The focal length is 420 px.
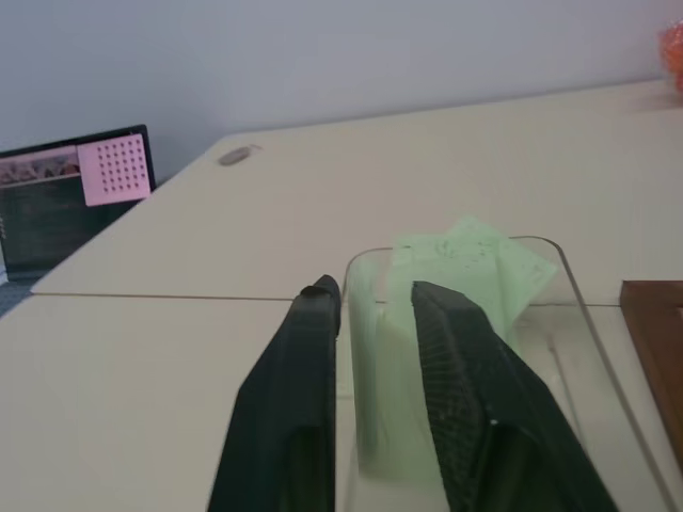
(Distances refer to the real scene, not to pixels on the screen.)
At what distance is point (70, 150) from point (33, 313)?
0.420 metres

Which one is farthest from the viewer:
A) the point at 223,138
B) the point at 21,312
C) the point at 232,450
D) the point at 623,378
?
the point at 223,138

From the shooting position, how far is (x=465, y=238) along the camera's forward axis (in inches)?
7.58

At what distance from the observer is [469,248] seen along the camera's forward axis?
18.8 centimetres

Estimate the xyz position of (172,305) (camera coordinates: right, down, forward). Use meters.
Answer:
(-0.120, 0.033, 0.298)

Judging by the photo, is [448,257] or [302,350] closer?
[302,350]

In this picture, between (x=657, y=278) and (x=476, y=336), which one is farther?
(x=657, y=278)

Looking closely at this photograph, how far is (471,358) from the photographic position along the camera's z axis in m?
0.066

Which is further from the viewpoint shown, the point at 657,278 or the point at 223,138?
the point at 223,138

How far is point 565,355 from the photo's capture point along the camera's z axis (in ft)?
0.640

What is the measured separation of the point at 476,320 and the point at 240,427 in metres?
0.043

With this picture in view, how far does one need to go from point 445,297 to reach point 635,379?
14.4 cm

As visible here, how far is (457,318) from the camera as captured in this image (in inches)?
2.93

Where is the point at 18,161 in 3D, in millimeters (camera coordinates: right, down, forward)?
(-520, -159, 670)

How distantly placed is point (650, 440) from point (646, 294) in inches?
2.98

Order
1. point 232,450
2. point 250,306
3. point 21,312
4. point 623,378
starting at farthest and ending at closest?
point 21,312 > point 250,306 > point 623,378 > point 232,450

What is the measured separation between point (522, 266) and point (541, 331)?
4.9 centimetres

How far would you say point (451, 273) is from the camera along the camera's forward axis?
0.592 feet

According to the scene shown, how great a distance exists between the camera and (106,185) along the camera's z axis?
0.649m

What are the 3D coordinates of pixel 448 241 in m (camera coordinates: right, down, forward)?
(0.049, -0.008, 0.193)

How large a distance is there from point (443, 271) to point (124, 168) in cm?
61.1

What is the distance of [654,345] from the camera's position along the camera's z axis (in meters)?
0.177

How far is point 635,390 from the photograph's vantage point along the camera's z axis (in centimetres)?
17.2
